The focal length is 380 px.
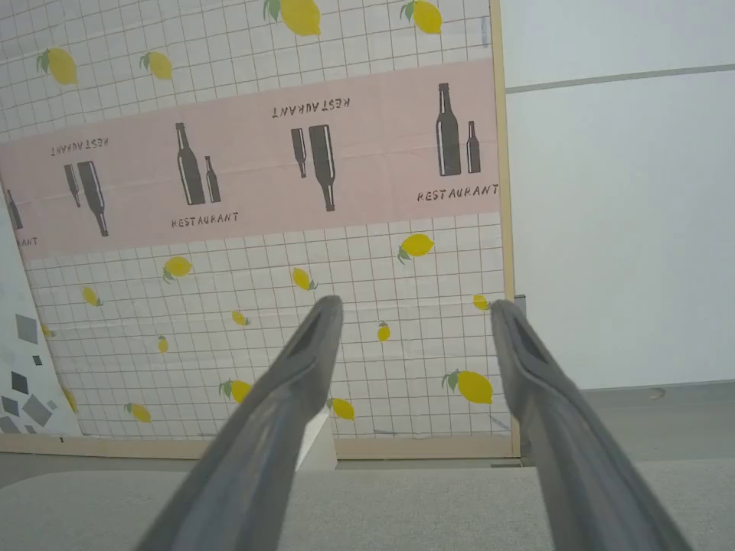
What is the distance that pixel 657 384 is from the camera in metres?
0.963

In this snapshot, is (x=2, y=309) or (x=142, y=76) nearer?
(x=142, y=76)

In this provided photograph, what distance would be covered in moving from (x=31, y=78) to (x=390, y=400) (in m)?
1.189

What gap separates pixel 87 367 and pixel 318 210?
83.7cm

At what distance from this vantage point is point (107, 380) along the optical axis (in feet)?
3.711

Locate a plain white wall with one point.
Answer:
(694, 215)

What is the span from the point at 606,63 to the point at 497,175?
40.4 centimetres

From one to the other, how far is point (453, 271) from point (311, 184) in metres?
0.377

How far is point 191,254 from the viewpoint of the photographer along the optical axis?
97.5 centimetres

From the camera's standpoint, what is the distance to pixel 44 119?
976 mm

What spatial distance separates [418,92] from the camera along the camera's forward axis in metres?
0.789

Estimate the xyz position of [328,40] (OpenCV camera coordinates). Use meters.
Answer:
(-0.082, -0.500, 0.804)

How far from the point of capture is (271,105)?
2.810ft

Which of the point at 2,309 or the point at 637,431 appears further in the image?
the point at 2,309

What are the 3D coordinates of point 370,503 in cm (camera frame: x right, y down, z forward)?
(0.4, 24.0, 39.8)

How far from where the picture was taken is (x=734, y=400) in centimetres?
92.9

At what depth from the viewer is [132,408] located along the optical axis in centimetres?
113.6

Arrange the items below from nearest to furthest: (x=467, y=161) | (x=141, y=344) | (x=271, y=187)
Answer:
1. (x=467, y=161)
2. (x=271, y=187)
3. (x=141, y=344)
